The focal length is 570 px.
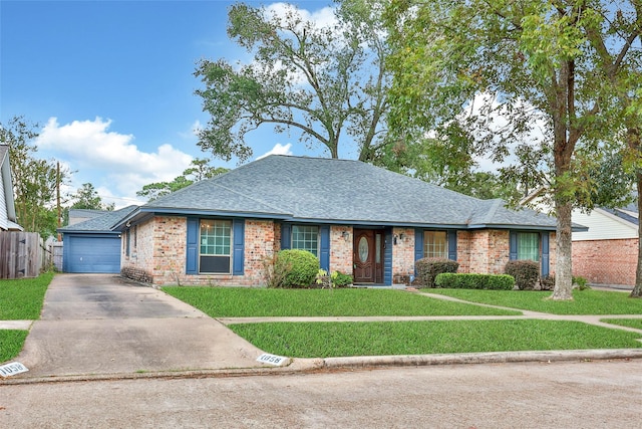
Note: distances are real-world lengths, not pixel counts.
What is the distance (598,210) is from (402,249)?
45.5 feet

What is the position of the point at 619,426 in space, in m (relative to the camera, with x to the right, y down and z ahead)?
(2.78, 1.97, 5.34)

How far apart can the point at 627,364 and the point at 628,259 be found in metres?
22.3

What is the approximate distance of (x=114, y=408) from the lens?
225 inches

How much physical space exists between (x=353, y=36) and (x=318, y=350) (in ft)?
100

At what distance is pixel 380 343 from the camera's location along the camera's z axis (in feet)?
30.6

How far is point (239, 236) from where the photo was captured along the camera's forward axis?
20.1 meters

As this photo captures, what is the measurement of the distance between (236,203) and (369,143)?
1874 cm

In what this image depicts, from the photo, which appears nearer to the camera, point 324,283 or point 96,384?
point 96,384

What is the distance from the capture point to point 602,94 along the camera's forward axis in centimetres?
1633

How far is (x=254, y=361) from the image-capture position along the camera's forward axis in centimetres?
816

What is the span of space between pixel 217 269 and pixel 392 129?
304 inches

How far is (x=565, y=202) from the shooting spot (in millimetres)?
17297

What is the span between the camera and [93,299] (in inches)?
570

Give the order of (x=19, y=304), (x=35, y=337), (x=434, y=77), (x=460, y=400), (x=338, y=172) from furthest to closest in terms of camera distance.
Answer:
(x=338, y=172) > (x=434, y=77) > (x=19, y=304) > (x=35, y=337) > (x=460, y=400)

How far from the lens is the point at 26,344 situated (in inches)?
330

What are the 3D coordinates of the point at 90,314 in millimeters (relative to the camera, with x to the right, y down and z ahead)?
(-4657, 2029, 11586)

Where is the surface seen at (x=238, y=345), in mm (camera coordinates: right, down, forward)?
(-1296, 2042, 8969)

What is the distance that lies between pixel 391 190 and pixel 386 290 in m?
8.41

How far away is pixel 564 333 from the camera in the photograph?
11.2m

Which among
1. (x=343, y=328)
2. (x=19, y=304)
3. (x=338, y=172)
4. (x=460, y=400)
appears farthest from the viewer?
(x=338, y=172)

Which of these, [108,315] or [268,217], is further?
[268,217]

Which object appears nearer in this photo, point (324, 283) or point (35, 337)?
point (35, 337)
